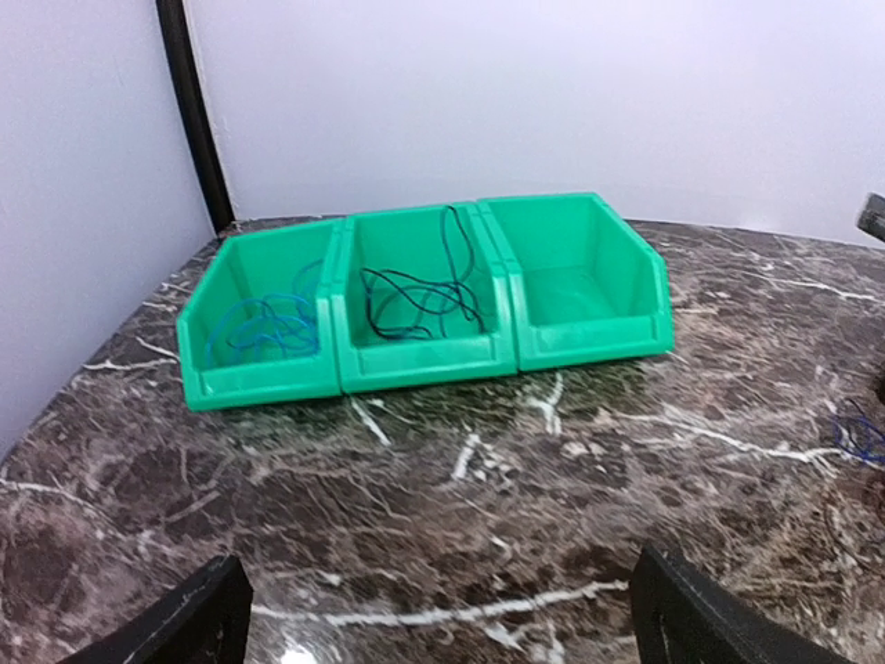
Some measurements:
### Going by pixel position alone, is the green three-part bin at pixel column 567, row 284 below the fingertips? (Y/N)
N

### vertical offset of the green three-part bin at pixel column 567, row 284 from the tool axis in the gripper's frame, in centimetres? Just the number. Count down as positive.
4.9

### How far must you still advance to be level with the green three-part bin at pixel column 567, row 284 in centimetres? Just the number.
36.2

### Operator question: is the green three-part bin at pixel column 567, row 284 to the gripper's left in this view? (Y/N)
N

